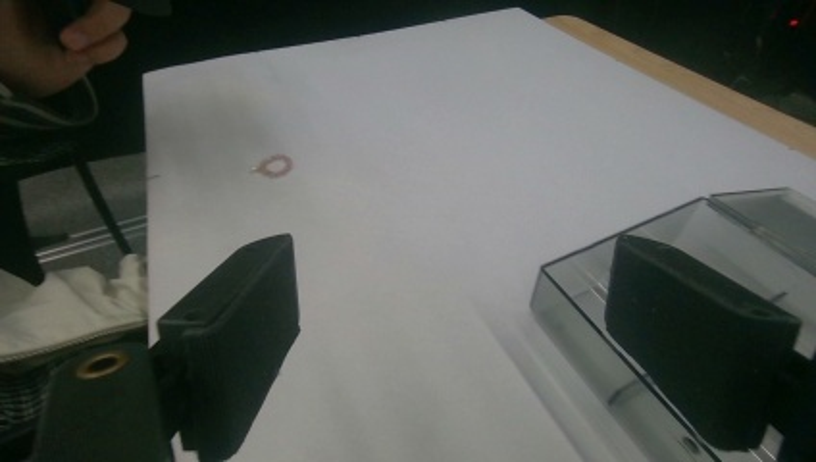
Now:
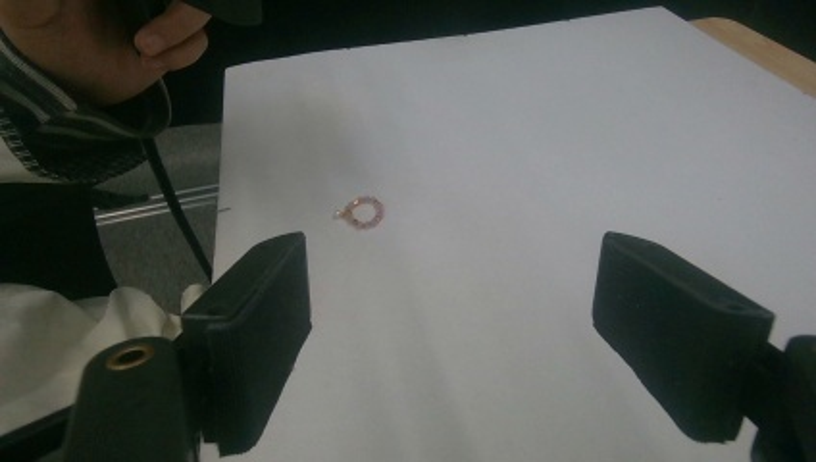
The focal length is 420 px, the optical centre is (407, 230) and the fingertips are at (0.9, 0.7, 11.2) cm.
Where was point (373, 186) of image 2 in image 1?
[282, 147]
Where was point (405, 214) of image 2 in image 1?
[310, 164]
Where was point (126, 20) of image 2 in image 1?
[49, 20]
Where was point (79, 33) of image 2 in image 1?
[11, 31]
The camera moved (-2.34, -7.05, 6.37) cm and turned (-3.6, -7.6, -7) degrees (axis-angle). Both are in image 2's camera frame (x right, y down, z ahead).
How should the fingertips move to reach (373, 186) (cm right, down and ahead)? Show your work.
Match in image 1: (282, 147)
Lens distortion: small
Corrected for the turn = (282, 147) rotated by (3.6, 7.6, 7) degrees = (351, 111)
Parallax in y = 111 - 186 = -75 px
Pixels from centre = 111 - 230 = -119 px
Depth = (focal length * move down - pixels from centre * move ahead) / parallax = (420 * (-7.05) - (-119) * 6.37) / (-75) = (-2961 - (-758.03)) / (-75) = -2202.97 / (-75) = 29.4 cm
Right of the camera = (x - centre x) * depth / focal length = (373 - 407) * 29.4 / 420 = -2.4 cm
Down from the camera = (y - centre y) * depth / focal length = (186 - 230) * 29.4 / 420 = -3.1 cm
From the fingertips = (right, down, depth) - fingertips = (-2.4, -3.1, 29.4) - (0.9, 0.7, 11.2) = (-3.3, -3.8, 18.2) cm
Would closing now pinch that exact spot? no
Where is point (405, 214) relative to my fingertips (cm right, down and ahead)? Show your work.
Match in image 1: (310, 164)
Lens distortion: small
Corrected for the turn = (310, 164) rotated by (3.6, 7.6, 7) degrees = (377, 130)
Parallax in y = 130 - 214 = -84 px
Pixels from centre = 130 - 230 = -100 px
Depth = (focal length * move down - pixels from centre * move ahead) / parallax = (420 * (-7.05) - (-100) * 6.37) / (-84) = (-2961 - (-637)) / (-84) = -2324 / (-84) = 27.7 cm
Right of the camera = (x - centre x) * depth / focal length = (405 - 407) * 27.7 / 420 = -0.1 cm
Down from the camera = (y - centre y) * depth / focal length = (214 - 230) * 27.7 / 420 = -1.1 cm
From the fingertips = (right, down, depth) - fingertips = (-0.1, -1.1, 27.7) - (0.9, 0.7, 11.2) = (-1.0, -1.8, 16.5) cm
Would closing now pinch that exact spot? no
